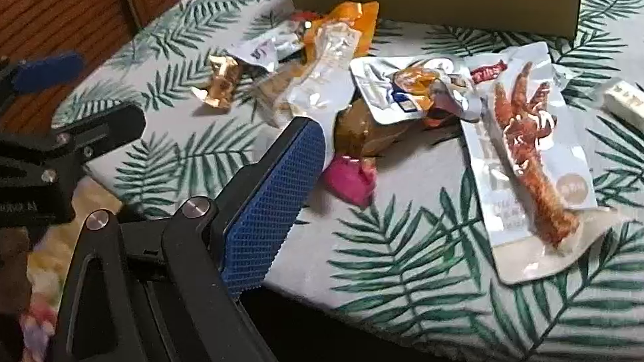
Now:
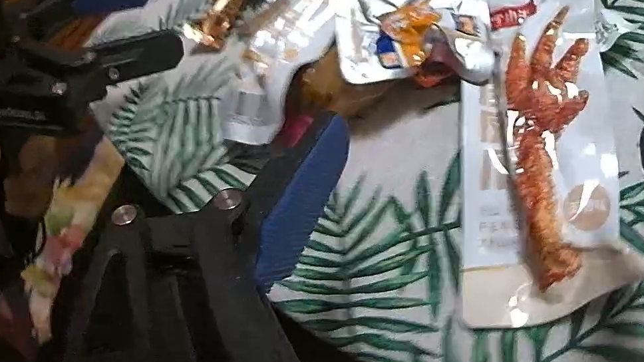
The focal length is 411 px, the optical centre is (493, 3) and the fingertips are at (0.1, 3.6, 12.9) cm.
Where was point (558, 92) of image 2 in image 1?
[536, 118]
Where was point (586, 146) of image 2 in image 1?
[563, 151]
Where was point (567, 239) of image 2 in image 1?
[566, 206]
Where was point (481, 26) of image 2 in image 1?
[467, 81]
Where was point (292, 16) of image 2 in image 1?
[316, 76]
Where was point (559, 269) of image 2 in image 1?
[565, 227]
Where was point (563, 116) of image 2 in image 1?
[542, 134]
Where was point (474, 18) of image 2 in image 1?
[461, 76]
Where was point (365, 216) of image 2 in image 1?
[404, 225]
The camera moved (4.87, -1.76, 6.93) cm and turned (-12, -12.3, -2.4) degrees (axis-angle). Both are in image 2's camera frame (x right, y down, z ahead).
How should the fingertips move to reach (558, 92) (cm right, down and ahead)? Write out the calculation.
In image 1: (536, 118)
Lens distortion: small
With the camera's turn undone = (536, 118) rotated by (12, 12.3, 2.4) degrees = (622, 35)
Parallax in x = 622 - 558 = 64 px
Pixels from centre = 622 - 493 = 129 px
Depth = (focal length * move right - pixels from centre * move ahead) / parallax = (411 * 4.87 - 129 * 6.93) / 64 = (2001.57 - 893.97) / 64 = 1107.6 / 64 = 17.3 cm
Right of the camera: about 2.8 cm
Down from the camera: about 3.9 cm
Offset = (right, down, depth) - fingertips = (2.8, 3.9, 17.3) - (0.1, 3.6, 12.9) = (2.7, 0.3, 4.4) cm
Between the fingers? no
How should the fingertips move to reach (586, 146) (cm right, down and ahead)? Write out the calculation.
In image 1: (563, 151)
Lens distortion: small
With the camera's turn undone = (563, 151) rotated by (12, 12.3, 2.4) degrees = (648, 69)
Parallax in y = 69 - 146 = -77 px
Pixels from centre = 69 - 3 = 66 px
Depth = (focal length * move down - pixels from centre * move ahead) / parallax = (411 * (-1.76) - 66 * 6.93) / (-77) = (-723.36 - 457.38) / (-77) = -1180.74 / (-77) = 15.3 cm
Right of the camera: about 3.7 cm
Down from the camera: about 5.7 cm
Offset = (right, down, depth) - fingertips = (3.7, 5.7, 15.3) - (0.1, 3.6, 12.9) = (3.6, 2.1, 2.4) cm
Between the fingers? no
